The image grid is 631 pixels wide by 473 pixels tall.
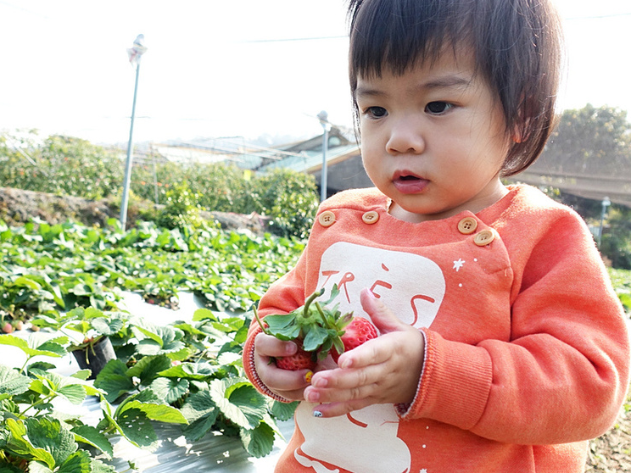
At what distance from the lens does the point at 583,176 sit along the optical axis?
11366 mm

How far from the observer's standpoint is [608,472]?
2972mm

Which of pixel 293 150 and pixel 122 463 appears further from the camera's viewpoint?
pixel 293 150

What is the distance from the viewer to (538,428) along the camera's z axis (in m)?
0.74

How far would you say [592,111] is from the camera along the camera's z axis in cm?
2255

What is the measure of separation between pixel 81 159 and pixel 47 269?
7.89 metres

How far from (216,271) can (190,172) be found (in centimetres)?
884

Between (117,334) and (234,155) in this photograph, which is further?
(234,155)

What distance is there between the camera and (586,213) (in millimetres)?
24821

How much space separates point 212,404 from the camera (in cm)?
184

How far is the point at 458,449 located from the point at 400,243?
0.93 feet

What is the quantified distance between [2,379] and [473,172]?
1.17 meters

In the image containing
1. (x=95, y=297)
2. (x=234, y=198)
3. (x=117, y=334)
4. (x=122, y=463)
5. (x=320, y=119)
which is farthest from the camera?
(x=234, y=198)

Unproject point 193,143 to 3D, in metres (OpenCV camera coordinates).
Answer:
(-3.37, -2.57, 16.98)

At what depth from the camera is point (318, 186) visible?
610 inches

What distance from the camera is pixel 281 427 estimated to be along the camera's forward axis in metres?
2.17

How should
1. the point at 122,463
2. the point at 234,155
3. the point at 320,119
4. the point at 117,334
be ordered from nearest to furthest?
1. the point at 122,463
2. the point at 117,334
3. the point at 320,119
4. the point at 234,155

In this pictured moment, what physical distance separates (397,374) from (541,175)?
1172 cm

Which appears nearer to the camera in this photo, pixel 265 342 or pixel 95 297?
pixel 265 342

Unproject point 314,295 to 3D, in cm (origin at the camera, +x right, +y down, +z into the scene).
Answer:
(0, 7, 71)

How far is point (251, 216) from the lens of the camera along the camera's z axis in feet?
37.0

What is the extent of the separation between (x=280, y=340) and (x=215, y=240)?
21.7 ft

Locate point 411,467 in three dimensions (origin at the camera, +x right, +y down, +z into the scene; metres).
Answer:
(0.12, 0.30, 0.81)
